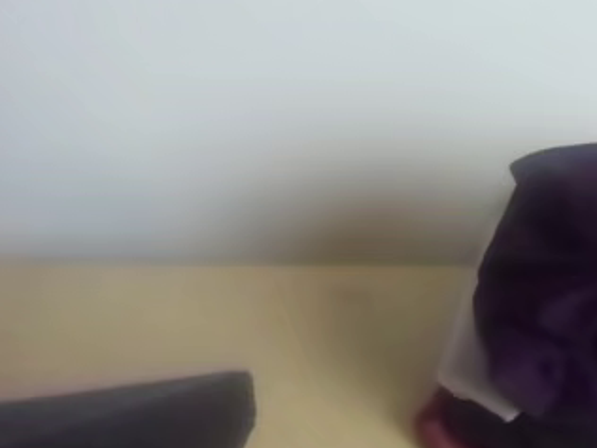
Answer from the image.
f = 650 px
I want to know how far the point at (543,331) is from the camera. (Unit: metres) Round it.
0.26

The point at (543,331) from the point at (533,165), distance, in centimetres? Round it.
13

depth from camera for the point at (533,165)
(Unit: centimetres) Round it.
36

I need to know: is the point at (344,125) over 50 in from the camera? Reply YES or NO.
NO

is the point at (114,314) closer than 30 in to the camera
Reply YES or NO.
YES

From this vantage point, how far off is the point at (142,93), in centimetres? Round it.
62

